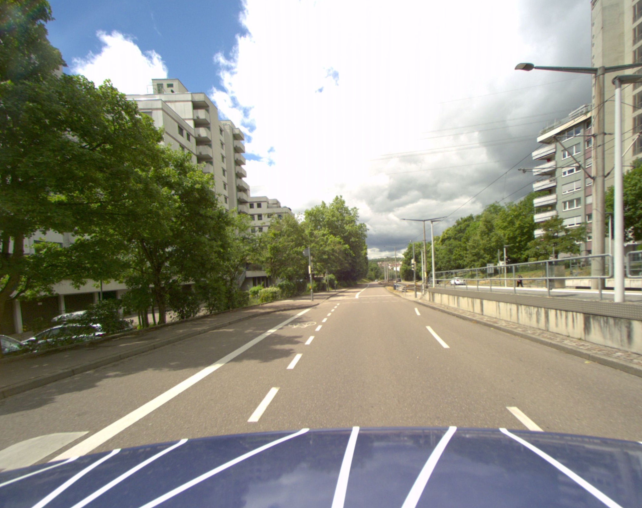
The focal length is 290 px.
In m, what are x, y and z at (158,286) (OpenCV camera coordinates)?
(-6.21, 1.32, 12.03)

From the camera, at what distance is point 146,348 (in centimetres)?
789

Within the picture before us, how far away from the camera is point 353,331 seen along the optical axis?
30.1ft

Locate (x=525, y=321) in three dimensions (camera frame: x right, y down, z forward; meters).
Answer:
(5.61, 1.82, 7.05)

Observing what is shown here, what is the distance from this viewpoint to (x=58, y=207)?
816cm

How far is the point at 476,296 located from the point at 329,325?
573 centimetres

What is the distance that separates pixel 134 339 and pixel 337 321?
22.1 ft

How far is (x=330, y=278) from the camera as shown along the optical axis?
1824 inches

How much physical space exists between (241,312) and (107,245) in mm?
7660

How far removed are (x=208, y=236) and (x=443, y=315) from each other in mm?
9970

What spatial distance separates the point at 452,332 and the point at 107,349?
9428 mm

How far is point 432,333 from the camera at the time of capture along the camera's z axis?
7779 mm

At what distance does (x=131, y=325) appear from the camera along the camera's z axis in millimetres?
10064

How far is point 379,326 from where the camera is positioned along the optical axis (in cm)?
958

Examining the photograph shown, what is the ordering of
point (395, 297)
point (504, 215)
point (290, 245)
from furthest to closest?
point (504, 215), point (290, 245), point (395, 297)

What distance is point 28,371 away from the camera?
629cm

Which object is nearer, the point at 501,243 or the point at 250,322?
the point at 250,322

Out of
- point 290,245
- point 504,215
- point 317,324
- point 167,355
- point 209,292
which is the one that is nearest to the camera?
point 167,355

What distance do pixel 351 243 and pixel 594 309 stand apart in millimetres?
57469

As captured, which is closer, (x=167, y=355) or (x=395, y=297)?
(x=167, y=355)

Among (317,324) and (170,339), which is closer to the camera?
(170,339)

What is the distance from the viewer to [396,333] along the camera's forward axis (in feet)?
26.6

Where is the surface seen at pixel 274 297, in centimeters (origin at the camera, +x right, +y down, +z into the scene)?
(-345, 341, 2283)
